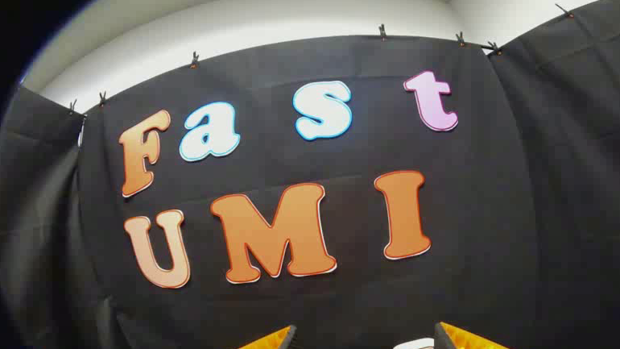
What's the distance from my viewpoint to the spot at 533,216? -> It's roughly 693 mm from the lens.
Camera-to-spot at 179,59 range? -> The spot at 179,59 sits about 1023 mm away.
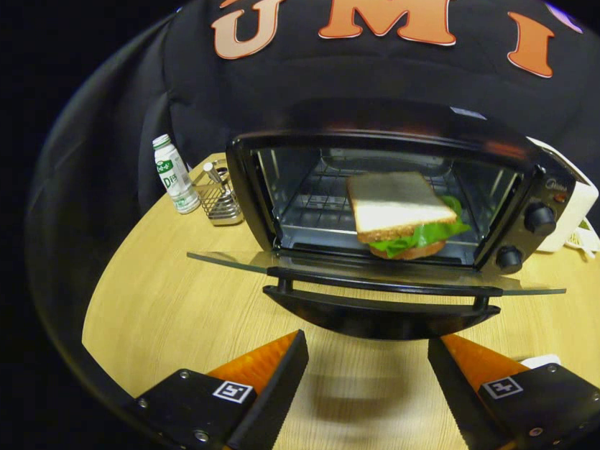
What's the distance from my viewpoint to the small bottle @ 175,175? -> It's roughly 376 mm from the lens.
Camera-to-toaster oven @ 393,203 range? -> The toaster oven @ 393,203 sits about 202 mm away.
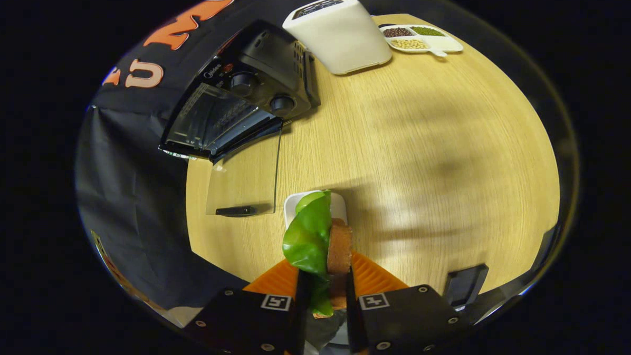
What's the distance from my viewpoint to the food @ 318,237? -> It's roughly 110 mm from the lens.
Camera-to-table @ 429,158 range? -> The table @ 429,158 sits about 185 mm away.
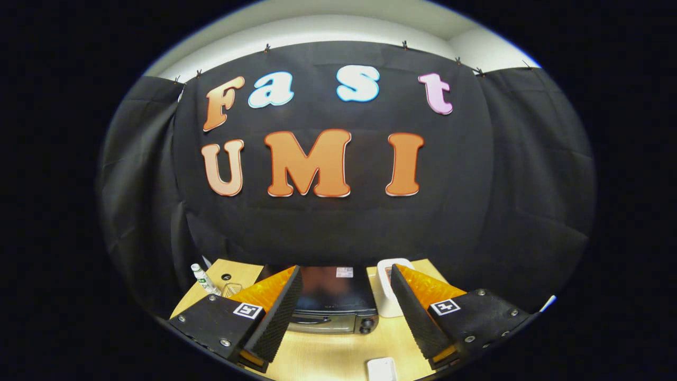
What's the distance from my viewpoint to the toaster oven @ 333,304? -> It's roughly 318 mm from the lens.
Camera-to-spot at 292,153 range? -> The spot at 292,153 sits about 653 mm away.
